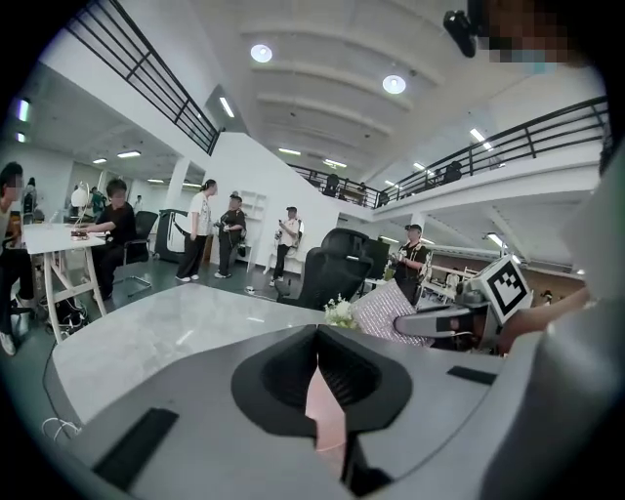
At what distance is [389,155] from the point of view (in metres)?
4.54

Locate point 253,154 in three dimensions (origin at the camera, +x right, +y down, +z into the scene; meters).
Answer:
(-1.770, -2.811, 3.523)

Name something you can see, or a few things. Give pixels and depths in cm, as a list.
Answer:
- scrubber [384,311]: 20.3 cm

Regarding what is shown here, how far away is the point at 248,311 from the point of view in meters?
0.53

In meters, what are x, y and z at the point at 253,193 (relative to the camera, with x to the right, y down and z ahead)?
(-1.668, -1.605, 3.593)

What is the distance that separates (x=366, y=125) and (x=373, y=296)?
611.9 centimetres

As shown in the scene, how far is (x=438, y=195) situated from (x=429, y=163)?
1986 millimetres

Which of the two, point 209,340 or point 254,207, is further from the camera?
point 254,207

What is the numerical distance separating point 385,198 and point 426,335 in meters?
6.06

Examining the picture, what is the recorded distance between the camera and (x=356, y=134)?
4.46 meters

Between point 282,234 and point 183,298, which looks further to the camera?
point 282,234

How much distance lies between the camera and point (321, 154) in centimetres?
523.4

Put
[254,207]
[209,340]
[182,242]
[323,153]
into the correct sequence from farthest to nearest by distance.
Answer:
[323,153]
[254,207]
[182,242]
[209,340]

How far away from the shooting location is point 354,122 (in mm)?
4035

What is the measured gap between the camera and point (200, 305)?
455mm

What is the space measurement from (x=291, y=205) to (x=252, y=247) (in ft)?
4.90

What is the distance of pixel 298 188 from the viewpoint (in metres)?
3.81

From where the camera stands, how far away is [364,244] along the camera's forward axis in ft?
3.16
